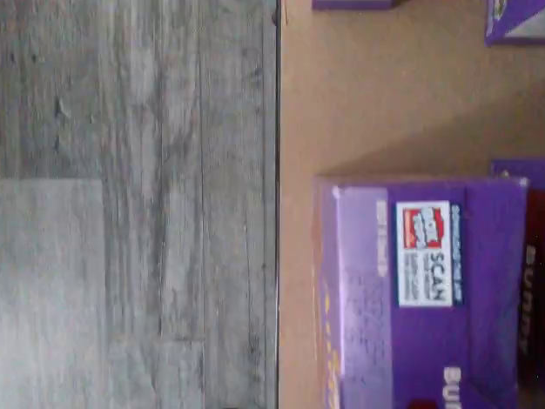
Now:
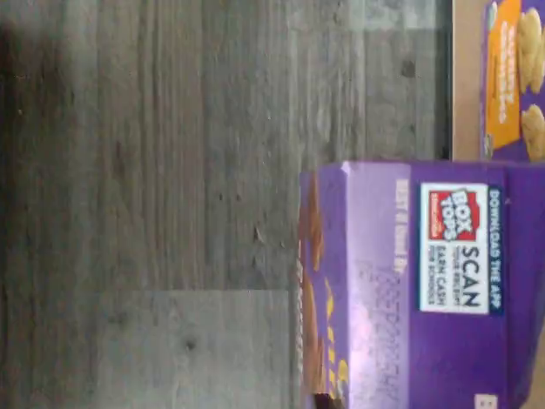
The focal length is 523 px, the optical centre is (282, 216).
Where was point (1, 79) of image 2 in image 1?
out of view
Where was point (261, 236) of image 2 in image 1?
[65, 109]
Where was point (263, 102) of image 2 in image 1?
out of view
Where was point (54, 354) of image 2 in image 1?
out of view
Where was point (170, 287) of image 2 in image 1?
out of view
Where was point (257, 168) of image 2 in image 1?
[57, 18]
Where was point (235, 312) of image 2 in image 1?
[36, 206]
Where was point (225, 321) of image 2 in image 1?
[25, 217]
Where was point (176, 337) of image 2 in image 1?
out of view
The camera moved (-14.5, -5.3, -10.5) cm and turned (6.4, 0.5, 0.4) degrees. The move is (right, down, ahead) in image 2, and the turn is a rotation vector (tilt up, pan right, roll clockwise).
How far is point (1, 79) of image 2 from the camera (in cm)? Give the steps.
Same point in image 1: out of view, so can't triangulate
Depth by eye ≈ 51.3 cm
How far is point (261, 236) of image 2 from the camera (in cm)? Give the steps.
Same point in image 1: (65, 109)
Lens distortion: small
Corrected for the turn = (65, 109) rotated by (-6.4, -0.5, -0.4) degrees = (63, 170)
Shift in x = 63 - 261 = -198 px
Pixels from centre = 63 - 282 = -219 px
Depth = (focal length · move right - pixels from centre · move ahead) / shift = (523 · (-14.5) - (-219) · (-10.5)) / (-198) = (-7583.5 - 2299.5) / (-198) = -9883 / (-198) = 49.9 cm
